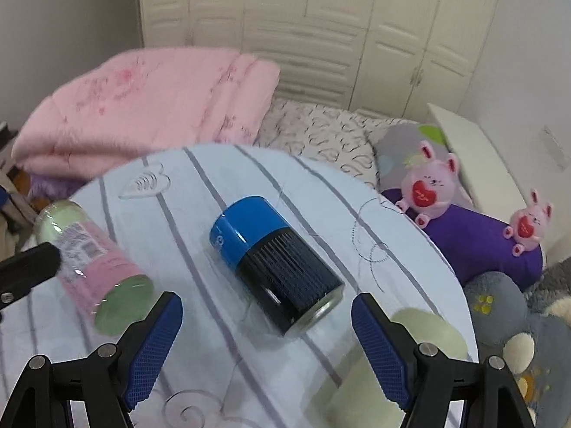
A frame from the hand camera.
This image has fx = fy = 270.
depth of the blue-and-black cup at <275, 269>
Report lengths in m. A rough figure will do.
Depth: 0.19 meters.
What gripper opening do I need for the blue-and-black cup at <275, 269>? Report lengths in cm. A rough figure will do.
I'd put it at 6 centimeters.
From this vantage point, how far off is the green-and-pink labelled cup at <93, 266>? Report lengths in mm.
About 172 millimeters.
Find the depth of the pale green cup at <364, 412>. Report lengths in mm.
Its depth is about 130 millimeters.
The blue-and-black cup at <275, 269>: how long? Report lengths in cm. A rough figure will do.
Roughly 11 centimeters at its longest.
